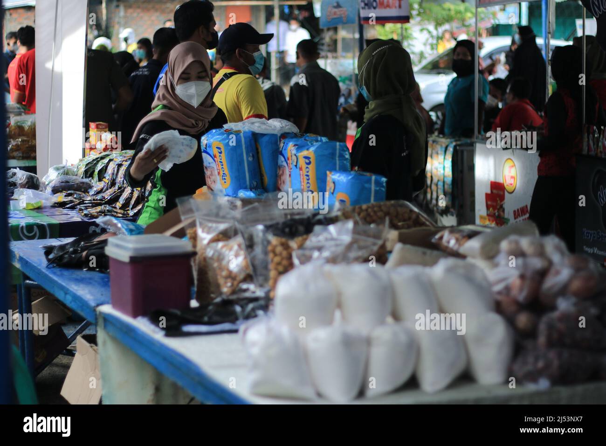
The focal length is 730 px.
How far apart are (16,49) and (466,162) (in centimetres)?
825

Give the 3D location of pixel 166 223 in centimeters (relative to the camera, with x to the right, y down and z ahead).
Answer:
(-47, 0, 252)

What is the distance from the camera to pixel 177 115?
3521mm

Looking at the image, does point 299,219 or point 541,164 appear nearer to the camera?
point 299,219

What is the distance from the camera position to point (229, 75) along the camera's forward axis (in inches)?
176

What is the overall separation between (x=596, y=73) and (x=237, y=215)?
13.0 feet

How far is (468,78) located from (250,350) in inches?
273

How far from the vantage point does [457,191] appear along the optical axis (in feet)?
23.7

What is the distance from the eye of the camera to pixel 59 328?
3975mm

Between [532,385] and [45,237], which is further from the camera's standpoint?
[45,237]

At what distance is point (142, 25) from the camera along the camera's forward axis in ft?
60.3

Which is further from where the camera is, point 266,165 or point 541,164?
point 541,164

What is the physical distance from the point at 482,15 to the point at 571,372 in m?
15.2

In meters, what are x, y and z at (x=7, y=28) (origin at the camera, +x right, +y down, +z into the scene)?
(-6.67, -4.39, 16.56)

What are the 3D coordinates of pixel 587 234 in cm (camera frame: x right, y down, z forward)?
(199, 8, 513)

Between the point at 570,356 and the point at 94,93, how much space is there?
6.27 meters

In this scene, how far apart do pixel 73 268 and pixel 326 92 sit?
6.20 metres

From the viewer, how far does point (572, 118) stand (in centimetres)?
509

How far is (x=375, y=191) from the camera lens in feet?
8.46

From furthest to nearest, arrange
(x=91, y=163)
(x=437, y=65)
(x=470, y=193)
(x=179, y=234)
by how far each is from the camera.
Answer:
(x=437, y=65)
(x=470, y=193)
(x=91, y=163)
(x=179, y=234)

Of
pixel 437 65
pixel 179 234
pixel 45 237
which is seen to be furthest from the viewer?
pixel 437 65

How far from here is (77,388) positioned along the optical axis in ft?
9.85

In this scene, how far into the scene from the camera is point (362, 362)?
1464mm
